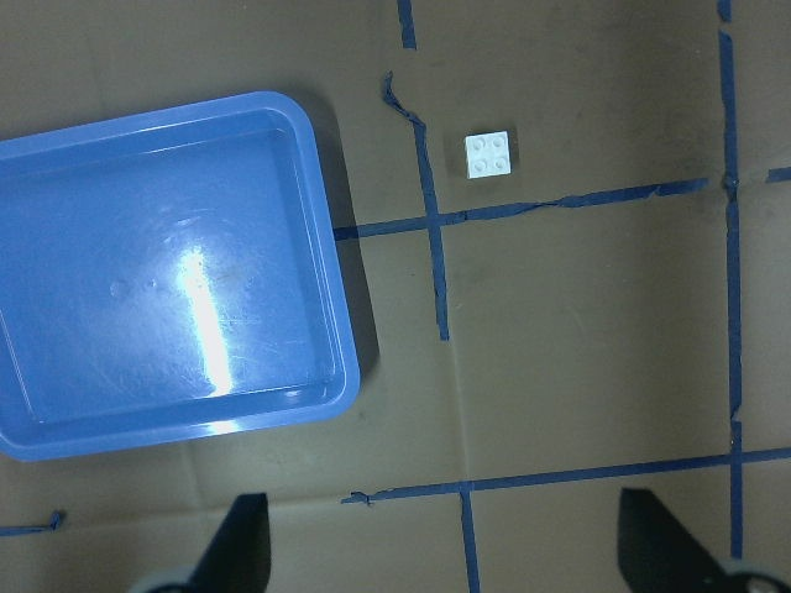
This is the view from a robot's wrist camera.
### fingertips to the white block seen at [487, 153], full move in tool frame pls
Report lengths in inches. Return JSON. Positive means right and down and forward.
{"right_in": 2.2, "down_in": -5.3, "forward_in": 11.5}

### The blue tray seen at [174, 303] - right of the hand or not? Return JSON.
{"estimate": false}

### Distance the end effector must still advance to come level with the blue tray seen at [174, 303] (inches)? Return JSON.
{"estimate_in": 13.2}

### What is the up/down distance the TCP must travel in the tool frame to align with the blue tray seen at [174, 303] (inches)? Return JSON. Use signs: + is down.
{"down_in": -0.6}

